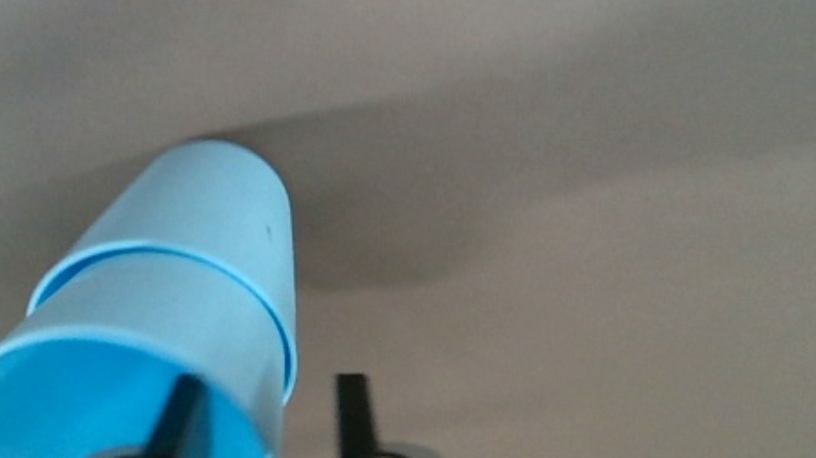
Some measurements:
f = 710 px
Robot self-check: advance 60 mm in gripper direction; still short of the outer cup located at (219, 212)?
no
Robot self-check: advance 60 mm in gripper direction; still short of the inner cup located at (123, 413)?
no
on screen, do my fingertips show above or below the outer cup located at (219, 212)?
below
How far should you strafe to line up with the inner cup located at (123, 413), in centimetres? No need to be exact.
4 cm left
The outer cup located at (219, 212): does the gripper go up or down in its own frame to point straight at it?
up
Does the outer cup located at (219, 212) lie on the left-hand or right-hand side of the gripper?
left
